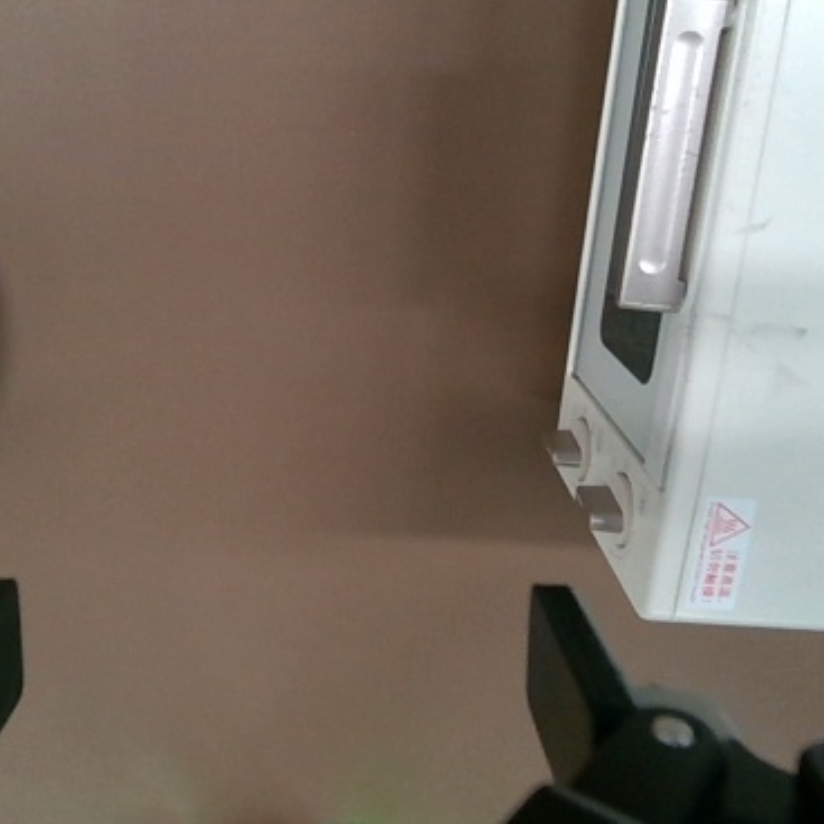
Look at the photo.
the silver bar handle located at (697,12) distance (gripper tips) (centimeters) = 28.8
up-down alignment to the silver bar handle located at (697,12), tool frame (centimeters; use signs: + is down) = -13.8
